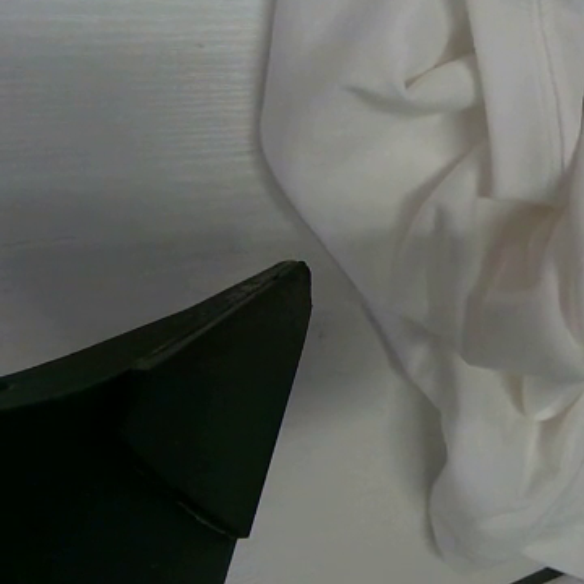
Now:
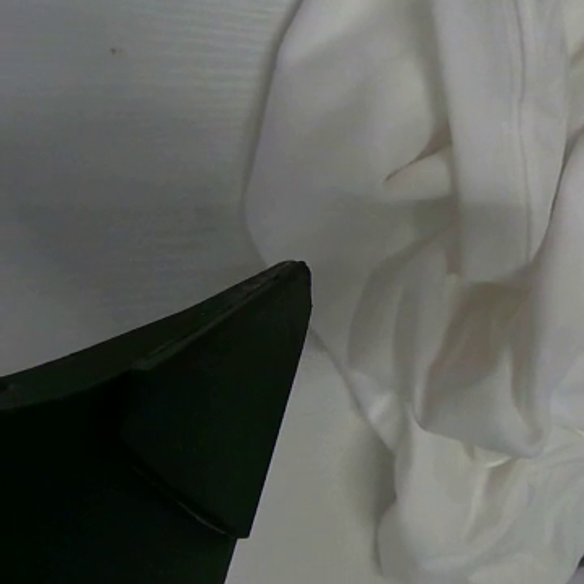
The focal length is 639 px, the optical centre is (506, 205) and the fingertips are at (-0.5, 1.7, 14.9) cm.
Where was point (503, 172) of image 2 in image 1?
[528, 70]
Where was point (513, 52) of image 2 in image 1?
out of view
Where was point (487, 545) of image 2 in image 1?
[547, 503]
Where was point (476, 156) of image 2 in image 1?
[498, 53]
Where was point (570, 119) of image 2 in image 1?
out of view
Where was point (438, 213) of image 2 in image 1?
[466, 128]
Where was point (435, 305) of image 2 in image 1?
[470, 227]
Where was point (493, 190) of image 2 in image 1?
[520, 92]
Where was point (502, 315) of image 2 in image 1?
[540, 238]
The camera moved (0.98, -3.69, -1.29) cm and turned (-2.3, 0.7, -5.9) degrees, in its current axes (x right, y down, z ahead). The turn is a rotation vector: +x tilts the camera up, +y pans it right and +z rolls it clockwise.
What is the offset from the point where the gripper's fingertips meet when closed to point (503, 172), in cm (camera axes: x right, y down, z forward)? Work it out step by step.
Match in image 1: (528, 70)
Lens distortion: small
Corrected for the turn = (528, 70) rotated by (2.3, -0.7, 5.9) degrees = (536, 46)
Shift in y = 46 - 172 = -126 px
Pixels from centre = 46 - 205 = -159 px
Depth = (focal length * move down - pixels from centre * move ahead) / shift = (639 * (-3.69) - (-159) * (-1.29)) / (-126) = (-2357.91 - 205.11) / (-126) = -2563.02 / (-126) = 20.3 cm
Right of the camera = (x - centre x) * depth / focal length = (503 - 506) * 20.3 / 639 = -0.1 cm
Down from the camera = (y - centre y) * depth / focal length = (172 - 205) * 20.3 / 639 = -1.0 cm
Offset = (right, down, depth) - fingertips = (-0.1, -1.0, 20.3) - (-0.5, 1.7, 14.9) = (0.4, -2.7, 5.4) cm
Is that point where the fingertips would close? no
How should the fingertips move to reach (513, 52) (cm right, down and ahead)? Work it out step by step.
Match in image 1: out of view, so can't triangulate
Depth by eye: about 18.1 cm
Right of the camera = (x - centre x) * depth / focal length = (513 - 506) * 18.1 / 639 = 0.2 cm
Down from the camera = (y - centre y) * depth / focal length = (52 - 205) * 18.1 / 639 = -4.3 cm
Offset = (right, down, depth) - fingertips = (0.2, -4.3, 18.1) - (-0.5, 1.7, 14.9) = (0.7, -6.0, 3.2) cm
Is that point where the fingertips would close? no
